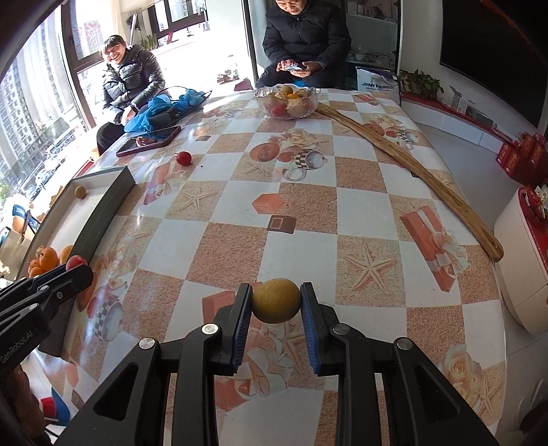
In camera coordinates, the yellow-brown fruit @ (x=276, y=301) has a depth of 0.101 m.
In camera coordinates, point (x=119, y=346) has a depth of 0.131 m.
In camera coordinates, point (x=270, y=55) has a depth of 0.917 m.
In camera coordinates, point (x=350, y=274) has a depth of 0.164 m.
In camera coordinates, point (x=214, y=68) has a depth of 0.982 m.
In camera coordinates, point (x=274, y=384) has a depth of 0.118 m.
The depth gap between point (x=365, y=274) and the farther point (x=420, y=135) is 0.132 m.
